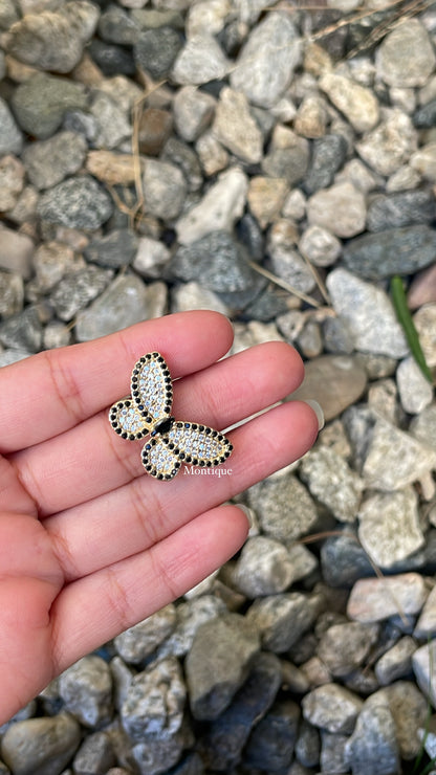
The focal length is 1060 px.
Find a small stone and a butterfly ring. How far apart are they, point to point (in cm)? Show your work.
Small stone: pixel (219, 663), depth ~ 25.3 cm
Butterfly ring: pixel (162, 424), depth ~ 22.9 cm
Difference across the image ~ 5.9 cm
Depth difference = 25.3 - 22.9 = 2.4 cm
Distance = sqrt(difference across the image**2 + depth difference**2) = sqrt(5.9**2 + 2.4**2) = 6.4 cm
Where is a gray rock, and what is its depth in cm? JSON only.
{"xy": [241, 714], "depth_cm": 25.7}
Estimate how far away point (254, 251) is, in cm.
30.5
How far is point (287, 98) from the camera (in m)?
0.316
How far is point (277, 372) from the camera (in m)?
0.235
